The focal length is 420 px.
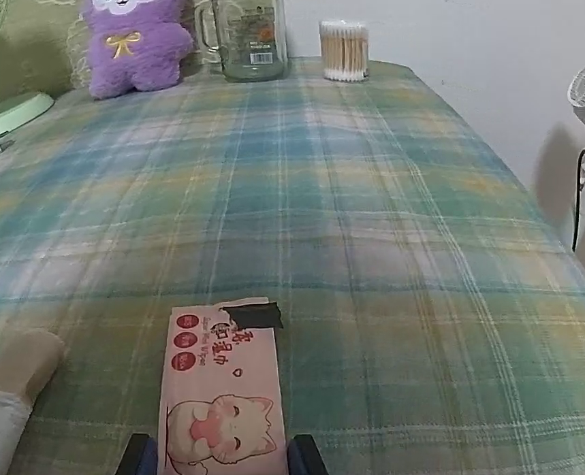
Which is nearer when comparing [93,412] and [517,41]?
[93,412]

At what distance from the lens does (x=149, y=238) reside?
0.21 m

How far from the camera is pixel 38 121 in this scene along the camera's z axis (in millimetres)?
456

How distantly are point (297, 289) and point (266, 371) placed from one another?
0.167 ft

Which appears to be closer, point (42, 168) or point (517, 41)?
point (42, 168)

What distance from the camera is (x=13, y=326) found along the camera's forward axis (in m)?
0.16

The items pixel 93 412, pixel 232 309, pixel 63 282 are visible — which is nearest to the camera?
pixel 93 412

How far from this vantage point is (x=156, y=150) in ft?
1.03

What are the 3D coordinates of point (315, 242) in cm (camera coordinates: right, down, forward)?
(1.1, 0.2, 20.5)

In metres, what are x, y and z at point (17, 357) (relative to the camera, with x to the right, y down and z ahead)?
(-0.106, 0.042, 0.132)

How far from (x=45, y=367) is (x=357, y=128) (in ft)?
0.94

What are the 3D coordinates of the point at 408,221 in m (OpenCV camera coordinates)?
(0.062, -0.011, 0.222)

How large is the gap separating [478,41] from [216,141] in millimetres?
464

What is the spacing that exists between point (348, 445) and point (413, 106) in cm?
35.2

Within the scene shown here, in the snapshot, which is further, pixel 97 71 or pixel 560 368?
pixel 97 71

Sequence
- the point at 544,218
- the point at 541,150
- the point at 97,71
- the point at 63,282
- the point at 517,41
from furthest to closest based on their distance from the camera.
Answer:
1. the point at 541,150
2. the point at 517,41
3. the point at 97,71
4. the point at 544,218
5. the point at 63,282

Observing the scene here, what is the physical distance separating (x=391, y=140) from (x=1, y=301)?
285 mm

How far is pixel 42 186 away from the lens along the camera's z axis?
28.6 centimetres

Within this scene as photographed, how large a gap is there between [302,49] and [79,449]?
56.6 centimetres

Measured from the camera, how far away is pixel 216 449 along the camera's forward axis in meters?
0.11

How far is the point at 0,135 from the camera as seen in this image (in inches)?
17.04

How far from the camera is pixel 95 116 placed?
42.0 centimetres

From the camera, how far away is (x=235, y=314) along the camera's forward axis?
157 millimetres
